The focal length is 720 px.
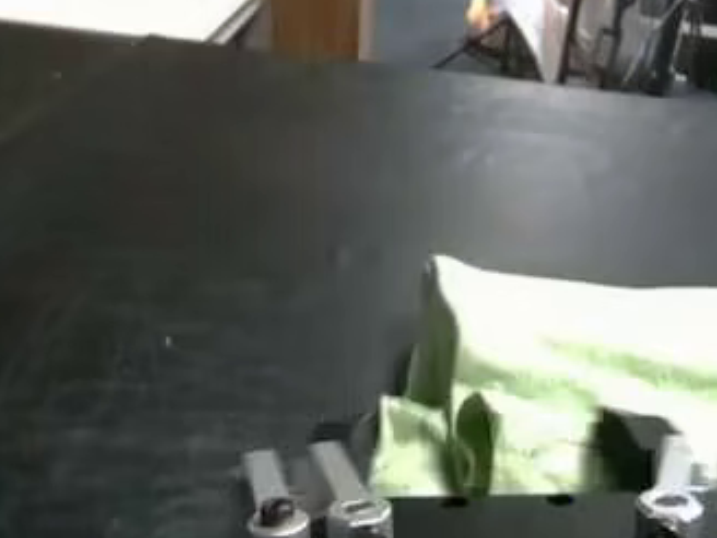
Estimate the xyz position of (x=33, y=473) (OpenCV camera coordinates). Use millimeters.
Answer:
(-89, 56, 213)

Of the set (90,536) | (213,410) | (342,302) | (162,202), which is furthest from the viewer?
(162,202)

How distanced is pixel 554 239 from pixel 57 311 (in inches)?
8.61

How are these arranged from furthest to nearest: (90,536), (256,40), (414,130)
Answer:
(256,40) > (414,130) > (90,536)

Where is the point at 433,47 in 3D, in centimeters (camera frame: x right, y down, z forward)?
(39.8, -115.7, 371.0)

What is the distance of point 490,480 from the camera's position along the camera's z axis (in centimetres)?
22.8

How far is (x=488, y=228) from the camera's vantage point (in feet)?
1.16

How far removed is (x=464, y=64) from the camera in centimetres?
345.4

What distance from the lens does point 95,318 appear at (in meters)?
0.28

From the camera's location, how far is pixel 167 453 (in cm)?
22.1

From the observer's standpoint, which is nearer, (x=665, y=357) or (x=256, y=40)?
(x=665, y=357)

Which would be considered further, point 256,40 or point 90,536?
point 256,40

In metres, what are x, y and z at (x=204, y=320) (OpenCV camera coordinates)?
(-0.056, 0.019, 0.277)

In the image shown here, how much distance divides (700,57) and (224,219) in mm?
3931

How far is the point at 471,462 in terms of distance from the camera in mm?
232

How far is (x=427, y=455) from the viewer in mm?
238

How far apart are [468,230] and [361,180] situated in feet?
0.23

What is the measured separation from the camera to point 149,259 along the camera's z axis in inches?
12.21

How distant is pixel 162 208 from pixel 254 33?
2.700ft

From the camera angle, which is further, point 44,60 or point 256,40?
point 256,40

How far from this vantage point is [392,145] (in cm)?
43.3

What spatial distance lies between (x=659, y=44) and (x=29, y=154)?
81.79 inches

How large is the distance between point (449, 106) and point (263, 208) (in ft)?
0.65
